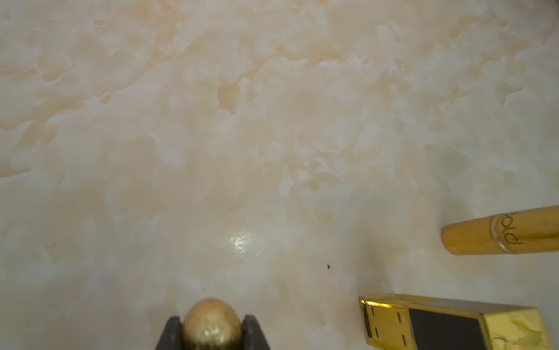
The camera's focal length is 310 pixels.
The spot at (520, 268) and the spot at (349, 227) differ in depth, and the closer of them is the spot at (349, 227).
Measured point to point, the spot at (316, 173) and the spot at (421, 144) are 8cm apart.
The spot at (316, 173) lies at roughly 20cm from the camera.
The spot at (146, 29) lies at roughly 19cm from the camera.
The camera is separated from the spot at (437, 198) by 23cm.
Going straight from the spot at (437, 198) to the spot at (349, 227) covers 7cm.
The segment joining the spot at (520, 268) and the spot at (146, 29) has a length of 28cm.
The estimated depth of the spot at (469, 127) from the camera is 25cm.
